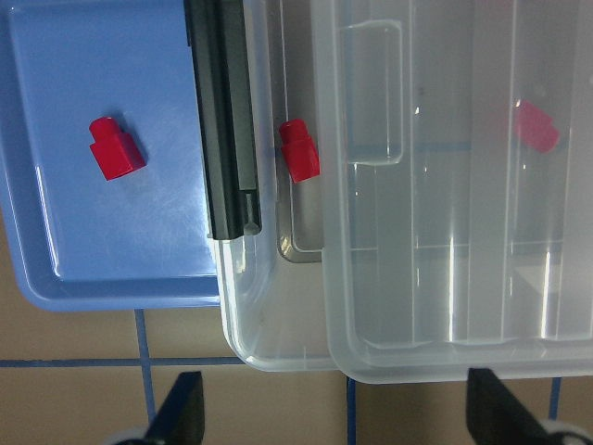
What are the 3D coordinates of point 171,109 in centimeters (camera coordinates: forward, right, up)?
(42.7, -12.6, 11.4)

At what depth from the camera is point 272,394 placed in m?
0.498

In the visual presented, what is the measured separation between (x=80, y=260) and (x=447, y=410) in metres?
0.445

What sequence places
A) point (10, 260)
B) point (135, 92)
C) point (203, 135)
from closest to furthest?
point (203, 135) → point (135, 92) → point (10, 260)

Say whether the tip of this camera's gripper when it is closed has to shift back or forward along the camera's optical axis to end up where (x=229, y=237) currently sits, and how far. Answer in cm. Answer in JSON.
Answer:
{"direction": "forward", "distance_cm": 10.8}

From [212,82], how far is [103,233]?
27.4cm

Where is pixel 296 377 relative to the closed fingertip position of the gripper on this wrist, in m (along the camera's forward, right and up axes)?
(0.332, -0.016, -0.118)

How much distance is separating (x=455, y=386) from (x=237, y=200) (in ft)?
1.207

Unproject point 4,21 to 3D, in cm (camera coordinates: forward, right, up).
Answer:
(40.7, -28.2, 19.3)

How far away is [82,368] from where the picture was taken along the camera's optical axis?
0.495m

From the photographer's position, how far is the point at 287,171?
43.3cm

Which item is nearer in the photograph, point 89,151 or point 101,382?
point 89,151

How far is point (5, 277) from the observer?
47.0 cm

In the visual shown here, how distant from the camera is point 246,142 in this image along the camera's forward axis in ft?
0.867

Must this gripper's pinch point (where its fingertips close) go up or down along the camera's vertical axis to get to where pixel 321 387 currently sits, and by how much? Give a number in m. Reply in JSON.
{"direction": "down", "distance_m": 0.131}

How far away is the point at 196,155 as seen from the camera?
17.19 inches

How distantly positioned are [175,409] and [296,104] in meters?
0.347

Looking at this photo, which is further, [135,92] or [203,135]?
[135,92]

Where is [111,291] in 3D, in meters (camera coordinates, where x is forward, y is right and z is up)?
(0.456, -0.199, -0.071)

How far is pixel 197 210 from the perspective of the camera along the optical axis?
1.472 feet

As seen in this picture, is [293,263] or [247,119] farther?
[293,263]

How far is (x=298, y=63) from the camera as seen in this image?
0.413 meters

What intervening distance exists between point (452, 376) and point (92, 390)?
41.8 centimetres

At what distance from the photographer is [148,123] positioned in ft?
1.412

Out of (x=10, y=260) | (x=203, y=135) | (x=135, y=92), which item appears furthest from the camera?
(x=10, y=260)

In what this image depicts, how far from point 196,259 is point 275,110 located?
17.6 centimetres

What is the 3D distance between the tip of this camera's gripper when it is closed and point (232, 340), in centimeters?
14.4
